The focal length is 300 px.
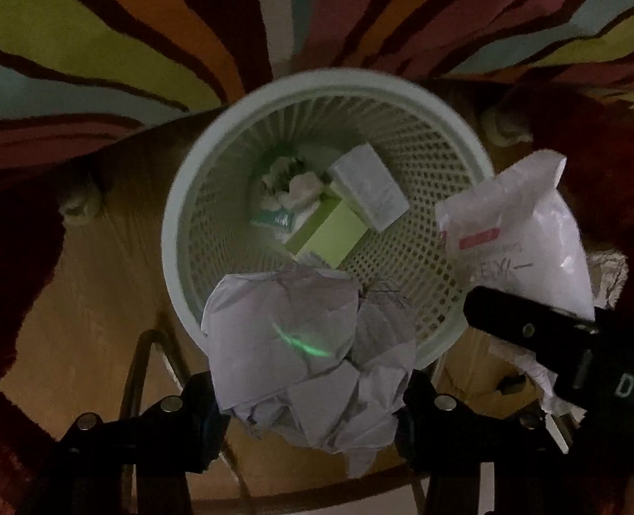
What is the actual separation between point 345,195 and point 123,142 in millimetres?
311

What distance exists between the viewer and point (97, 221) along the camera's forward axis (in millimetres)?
356

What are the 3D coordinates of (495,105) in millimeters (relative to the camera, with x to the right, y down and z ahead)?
(281, -244, 365)

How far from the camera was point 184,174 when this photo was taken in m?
0.154

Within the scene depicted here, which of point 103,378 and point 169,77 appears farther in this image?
point 103,378

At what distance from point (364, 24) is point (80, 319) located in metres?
0.576

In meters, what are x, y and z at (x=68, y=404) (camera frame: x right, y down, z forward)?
(-0.594, 0.339, 0.460)

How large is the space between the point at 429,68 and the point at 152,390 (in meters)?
0.657

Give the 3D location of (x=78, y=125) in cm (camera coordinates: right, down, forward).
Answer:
(-15.2, -8.9, 13.3)

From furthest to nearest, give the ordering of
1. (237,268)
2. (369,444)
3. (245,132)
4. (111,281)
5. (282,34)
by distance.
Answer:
(111,281), (237,268), (245,132), (282,34), (369,444)

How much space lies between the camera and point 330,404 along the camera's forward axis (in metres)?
0.069

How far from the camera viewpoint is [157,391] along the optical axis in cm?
48.3

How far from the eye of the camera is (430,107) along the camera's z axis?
164mm

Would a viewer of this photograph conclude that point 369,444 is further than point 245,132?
No

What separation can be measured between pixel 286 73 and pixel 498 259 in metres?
0.165

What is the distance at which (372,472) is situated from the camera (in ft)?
2.234

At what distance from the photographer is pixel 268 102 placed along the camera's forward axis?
0.490 feet

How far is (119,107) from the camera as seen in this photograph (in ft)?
0.469

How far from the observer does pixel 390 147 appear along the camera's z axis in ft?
0.876

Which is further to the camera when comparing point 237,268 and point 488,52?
point 237,268

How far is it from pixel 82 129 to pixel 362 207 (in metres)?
0.261

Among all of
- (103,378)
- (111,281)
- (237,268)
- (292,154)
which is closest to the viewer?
(237,268)

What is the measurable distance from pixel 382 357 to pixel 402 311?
0.017 m
